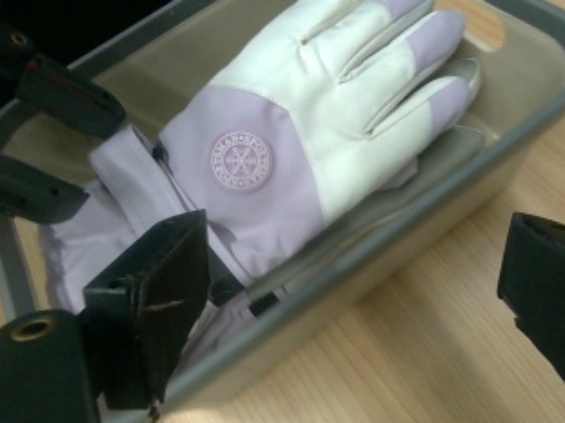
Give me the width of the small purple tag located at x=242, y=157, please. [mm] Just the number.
28
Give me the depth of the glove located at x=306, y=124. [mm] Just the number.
187
